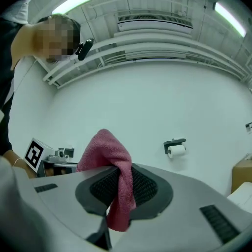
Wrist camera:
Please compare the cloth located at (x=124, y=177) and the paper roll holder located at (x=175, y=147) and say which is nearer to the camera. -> the cloth
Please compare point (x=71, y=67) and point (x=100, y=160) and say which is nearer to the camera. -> point (x=100, y=160)
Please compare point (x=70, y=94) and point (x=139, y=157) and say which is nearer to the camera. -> point (x=139, y=157)
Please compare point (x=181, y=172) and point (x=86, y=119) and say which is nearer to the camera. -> point (x=181, y=172)
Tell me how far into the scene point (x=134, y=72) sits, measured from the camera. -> 106.1 cm
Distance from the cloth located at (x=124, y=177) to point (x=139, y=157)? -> 57.4 cm
